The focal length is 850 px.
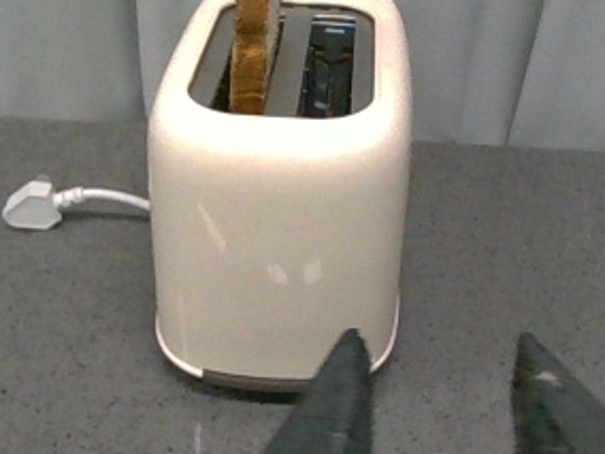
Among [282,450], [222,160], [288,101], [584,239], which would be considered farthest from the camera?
[584,239]

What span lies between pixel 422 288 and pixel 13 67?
391mm

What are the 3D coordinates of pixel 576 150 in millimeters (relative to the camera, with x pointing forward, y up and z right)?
(704, 65, 231)

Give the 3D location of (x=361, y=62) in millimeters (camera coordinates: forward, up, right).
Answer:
(454, 88, 32)

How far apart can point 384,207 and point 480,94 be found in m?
0.318

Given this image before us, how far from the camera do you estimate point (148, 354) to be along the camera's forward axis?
1.626 feet

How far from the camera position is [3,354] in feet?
1.622

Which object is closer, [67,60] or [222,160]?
[222,160]

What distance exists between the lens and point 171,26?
0.671 meters

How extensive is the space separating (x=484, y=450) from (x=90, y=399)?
212 millimetres

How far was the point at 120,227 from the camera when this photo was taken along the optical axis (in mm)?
597

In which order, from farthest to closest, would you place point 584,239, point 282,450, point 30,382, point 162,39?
point 162,39, point 584,239, point 30,382, point 282,450

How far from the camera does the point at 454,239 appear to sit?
1.947ft

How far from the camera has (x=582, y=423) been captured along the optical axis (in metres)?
0.080

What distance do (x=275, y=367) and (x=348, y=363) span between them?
363mm

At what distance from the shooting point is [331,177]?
1.279 feet

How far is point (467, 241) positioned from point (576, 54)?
187 millimetres

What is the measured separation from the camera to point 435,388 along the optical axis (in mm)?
478

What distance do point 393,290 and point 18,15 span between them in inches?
15.95

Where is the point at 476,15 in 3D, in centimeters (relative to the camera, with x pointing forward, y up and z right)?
(65.4, 16.5, 13.6)

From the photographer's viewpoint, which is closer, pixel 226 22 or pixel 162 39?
pixel 226 22

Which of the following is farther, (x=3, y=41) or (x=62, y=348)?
(x=3, y=41)

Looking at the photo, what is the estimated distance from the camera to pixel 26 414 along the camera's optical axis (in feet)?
1.505
